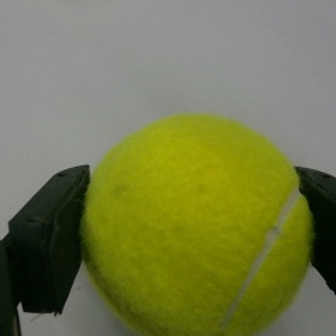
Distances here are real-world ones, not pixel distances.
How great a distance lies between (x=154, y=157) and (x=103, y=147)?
3.27 inches

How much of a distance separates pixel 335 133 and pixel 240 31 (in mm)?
81

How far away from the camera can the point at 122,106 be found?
0.162 meters

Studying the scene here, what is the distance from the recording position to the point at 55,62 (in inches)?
6.75

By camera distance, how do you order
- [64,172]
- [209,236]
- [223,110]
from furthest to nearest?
[223,110]
[64,172]
[209,236]

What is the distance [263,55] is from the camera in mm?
177

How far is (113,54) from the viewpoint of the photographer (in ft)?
0.573

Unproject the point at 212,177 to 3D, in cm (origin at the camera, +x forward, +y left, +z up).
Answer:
(7.1, -1.0, -0.2)

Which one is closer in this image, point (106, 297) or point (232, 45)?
point (106, 297)

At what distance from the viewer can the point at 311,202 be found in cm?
8.5

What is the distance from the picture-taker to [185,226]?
0.067 m

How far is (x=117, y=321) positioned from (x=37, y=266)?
70mm

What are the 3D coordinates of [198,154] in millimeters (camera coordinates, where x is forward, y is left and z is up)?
(74, -7, 3)

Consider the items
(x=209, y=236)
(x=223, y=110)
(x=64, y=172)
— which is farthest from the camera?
(x=223, y=110)

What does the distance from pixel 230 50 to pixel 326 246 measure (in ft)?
0.434

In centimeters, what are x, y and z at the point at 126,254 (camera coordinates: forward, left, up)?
(7.2, 1.0, -2.0)

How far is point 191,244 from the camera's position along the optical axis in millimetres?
67

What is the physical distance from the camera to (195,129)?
80mm

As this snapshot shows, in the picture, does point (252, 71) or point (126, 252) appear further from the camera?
point (252, 71)

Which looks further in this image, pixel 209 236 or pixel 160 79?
pixel 160 79

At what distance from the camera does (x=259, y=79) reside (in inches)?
6.70

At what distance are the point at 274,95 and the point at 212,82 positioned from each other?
34mm

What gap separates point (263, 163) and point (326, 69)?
0.425 ft
